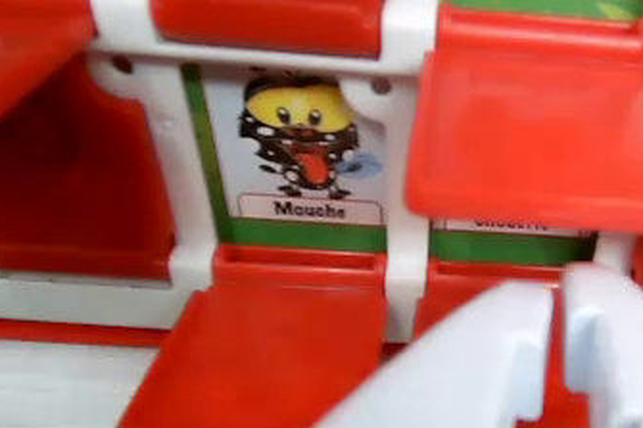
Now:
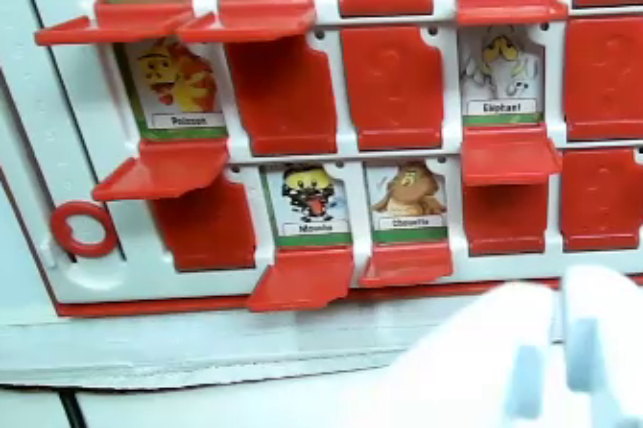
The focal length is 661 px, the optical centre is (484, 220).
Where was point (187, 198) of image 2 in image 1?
[3, 129]
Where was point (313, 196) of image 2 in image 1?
[311, 146]
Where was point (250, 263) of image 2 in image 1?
[160, 276]
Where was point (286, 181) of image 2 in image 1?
[251, 105]
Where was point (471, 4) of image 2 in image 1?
out of view
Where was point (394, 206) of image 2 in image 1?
hidden
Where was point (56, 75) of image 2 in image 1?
out of view
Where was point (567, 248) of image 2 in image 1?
out of view
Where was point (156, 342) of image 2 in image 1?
out of view
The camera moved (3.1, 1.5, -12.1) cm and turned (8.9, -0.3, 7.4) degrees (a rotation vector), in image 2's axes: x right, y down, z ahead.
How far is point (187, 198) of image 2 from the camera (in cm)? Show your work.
In image 1: (3, 129)
Lens distortion: small
Corrected for the turn = (3, 129) rotated by (-8.9, 0.3, -7.4) degrees = (8, 294)
Shift in x = 8 − 187 = -179 px
Pixels from centre = 8 − 484 = -476 px
Depth = (focal length × move right − pixels from centre × move ahead) ÷ shift = (661 × 3.1 − (-476) × (-12.1)) ÷ (-179) = (2049.1 − 5759.6) ÷ (-179) = -3710.5 ÷ (-179) = 20.7 cm
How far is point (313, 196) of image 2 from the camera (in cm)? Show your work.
In image 1: (311, 146)
Lens distortion: small
Corrected for the turn = (311, 146) rotated by (-8.9, 0.3, -7.4) degrees = (314, 271)
Shift in y = 271 − 196 = 75 px
Pixels from centre = 271 − 220 = 51 px
Depth = (focal length × move down − pixels from centre × move ahead) ÷ shift = (661 × 1.5 − 51 × (-12.1)) ÷ 75 = (991.5 − (-617.1)) ÷ 75 = 1608.6 ÷ 75 = 21.4 cm
